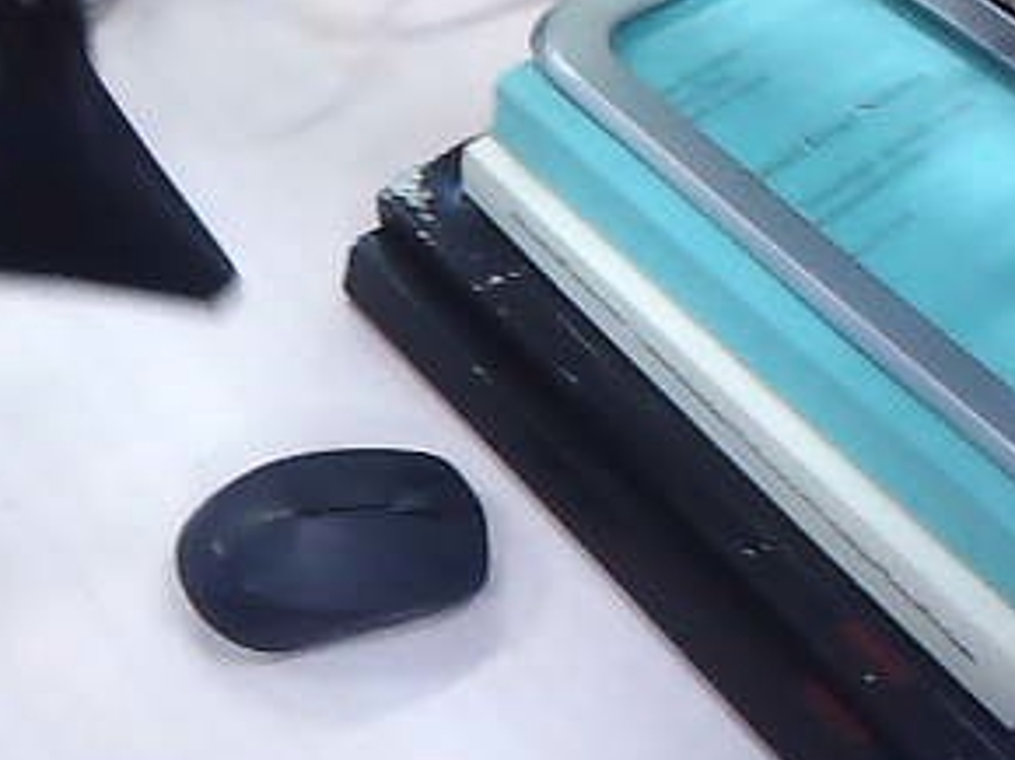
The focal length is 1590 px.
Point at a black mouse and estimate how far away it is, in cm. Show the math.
Location: (323, 544)
Endpoints: (184, 580), (476, 507)
Size in pixels = sqrt((476 - 184)^2 + (580 - 507)^2) = 301 px
Actual size ≈ 9.3 cm
Depth = focal length * actual size / size in pixels = 1590 * 9.3 / 301 = 49.1 cm
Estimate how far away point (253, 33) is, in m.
0.680
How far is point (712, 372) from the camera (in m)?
0.488
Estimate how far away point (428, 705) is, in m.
0.488
